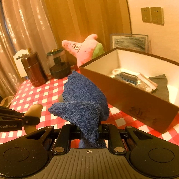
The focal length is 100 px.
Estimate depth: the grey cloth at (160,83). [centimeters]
34.3 centimeters

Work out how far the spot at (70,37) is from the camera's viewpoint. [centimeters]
56.6 centimeters

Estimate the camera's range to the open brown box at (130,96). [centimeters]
25.1 centimeters

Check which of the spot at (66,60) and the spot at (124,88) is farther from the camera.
The spot at (66,60)

